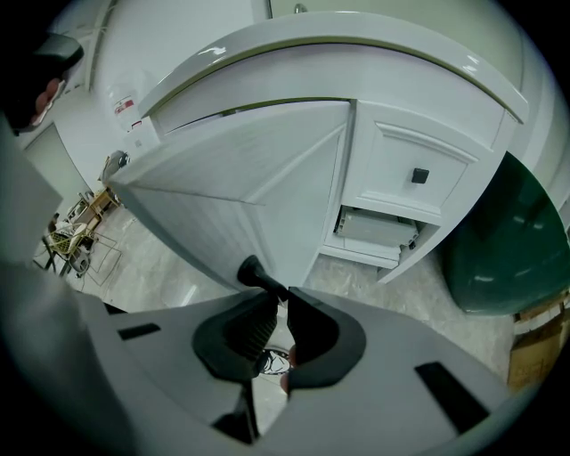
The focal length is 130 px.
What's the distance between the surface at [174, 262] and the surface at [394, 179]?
118 centimetres

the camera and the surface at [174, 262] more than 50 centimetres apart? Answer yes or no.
yes

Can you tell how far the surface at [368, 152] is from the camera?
20 centimetres

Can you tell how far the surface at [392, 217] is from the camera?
33 centimetres

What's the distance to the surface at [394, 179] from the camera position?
21 centimetres

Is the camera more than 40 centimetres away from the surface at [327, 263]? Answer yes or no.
yes

